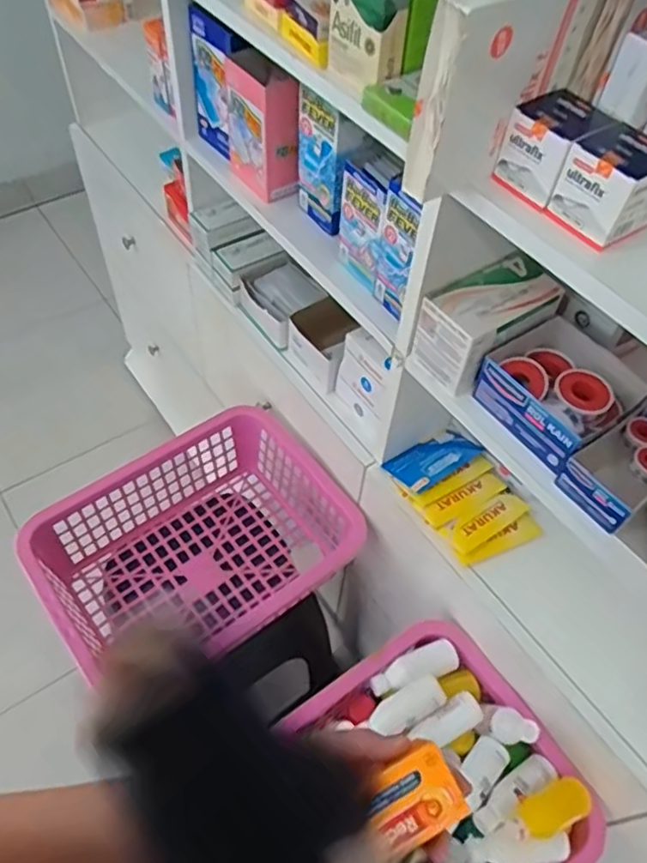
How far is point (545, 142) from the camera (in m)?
0.47
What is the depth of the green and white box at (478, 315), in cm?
67.0
